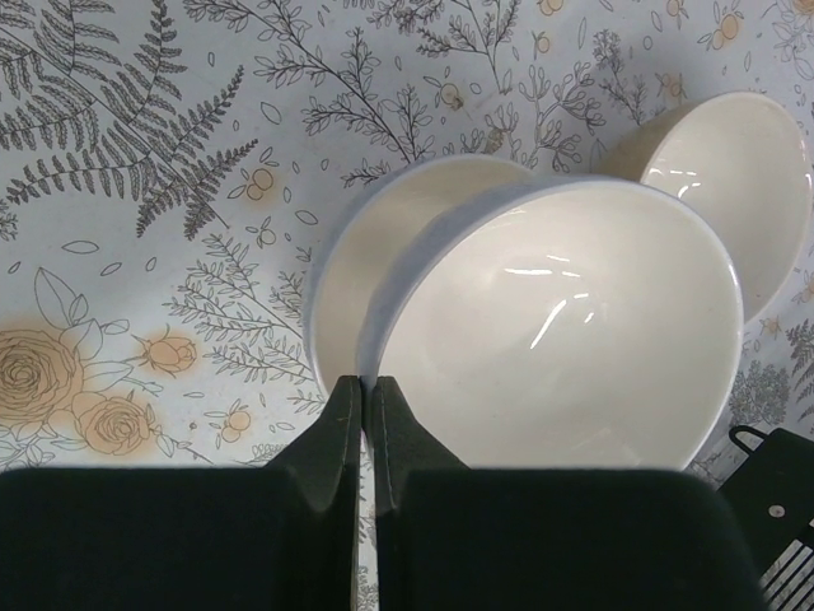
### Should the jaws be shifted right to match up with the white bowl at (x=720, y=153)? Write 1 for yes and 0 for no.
1

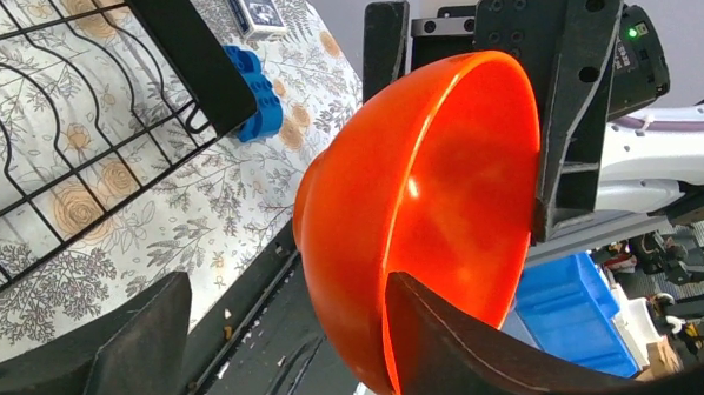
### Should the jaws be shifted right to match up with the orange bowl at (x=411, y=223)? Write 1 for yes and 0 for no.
1

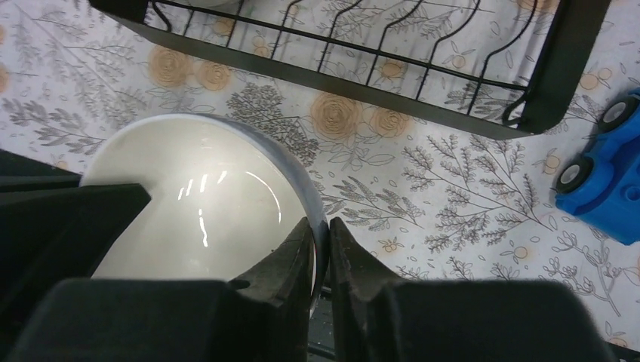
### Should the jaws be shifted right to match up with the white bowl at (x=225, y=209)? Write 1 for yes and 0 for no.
0

